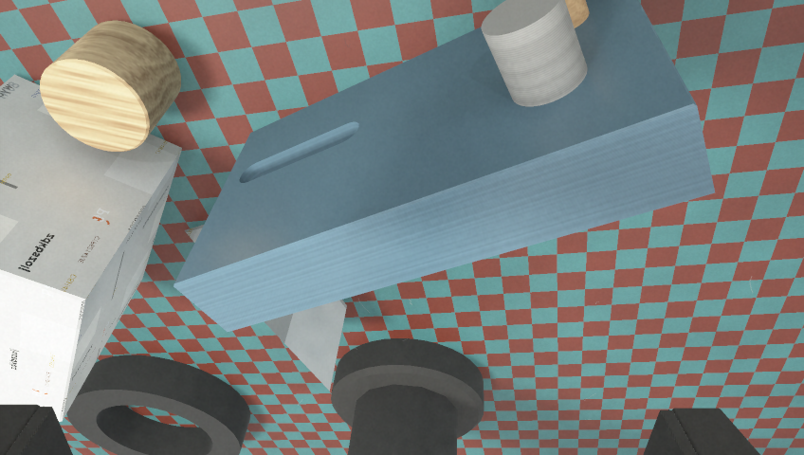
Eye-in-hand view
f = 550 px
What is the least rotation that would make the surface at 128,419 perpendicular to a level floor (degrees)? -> 0°
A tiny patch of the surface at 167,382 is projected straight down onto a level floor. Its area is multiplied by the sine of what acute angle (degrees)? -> 0°
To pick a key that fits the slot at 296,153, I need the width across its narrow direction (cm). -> 1.1 cm
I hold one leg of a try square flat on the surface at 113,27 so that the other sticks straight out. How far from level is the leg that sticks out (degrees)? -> 0°
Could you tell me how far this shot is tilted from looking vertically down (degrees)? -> 44°
